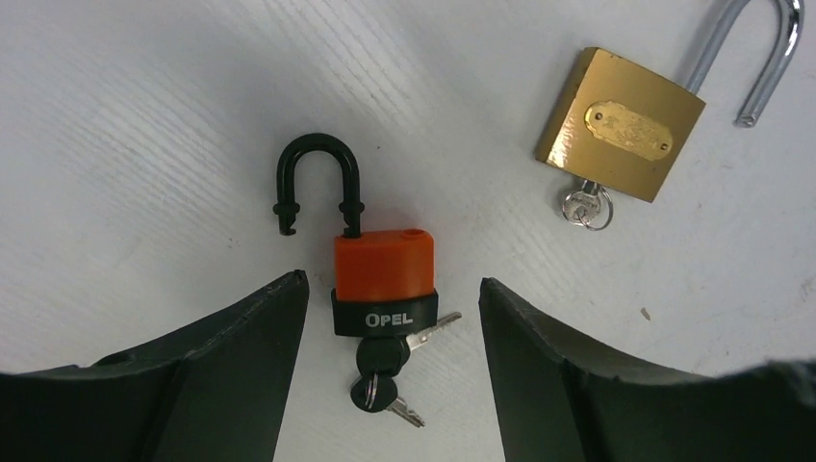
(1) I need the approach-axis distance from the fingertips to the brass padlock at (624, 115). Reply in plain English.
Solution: The remaining forward travel before the fingers are even with the brass padlock at (624, 115) is 72 millimeters.
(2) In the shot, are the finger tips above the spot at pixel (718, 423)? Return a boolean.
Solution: True.
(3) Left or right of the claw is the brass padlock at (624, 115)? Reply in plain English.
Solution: The brass padlock at (624, 115) lies to the gripper's right.
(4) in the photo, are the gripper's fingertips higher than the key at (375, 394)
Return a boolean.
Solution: True.
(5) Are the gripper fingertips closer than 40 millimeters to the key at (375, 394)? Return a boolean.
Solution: false
